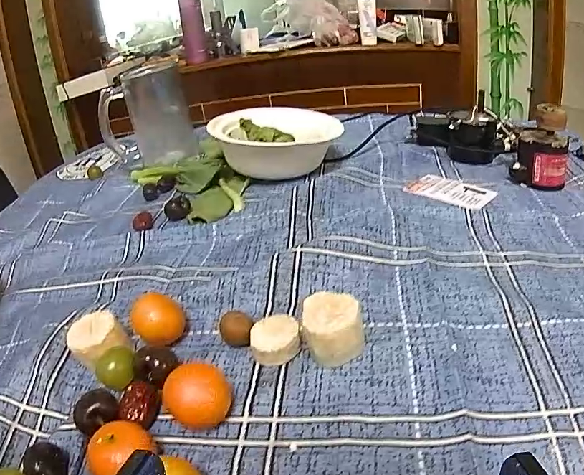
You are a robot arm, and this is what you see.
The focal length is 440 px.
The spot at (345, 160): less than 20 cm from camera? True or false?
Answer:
false
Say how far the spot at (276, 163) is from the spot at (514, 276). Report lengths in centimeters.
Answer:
26.8 cm
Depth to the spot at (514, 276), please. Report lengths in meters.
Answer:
0.292 m
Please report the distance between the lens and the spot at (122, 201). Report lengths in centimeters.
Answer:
52.5 cm
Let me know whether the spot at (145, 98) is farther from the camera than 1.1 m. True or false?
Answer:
false
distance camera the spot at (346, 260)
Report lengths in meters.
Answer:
0.325 m
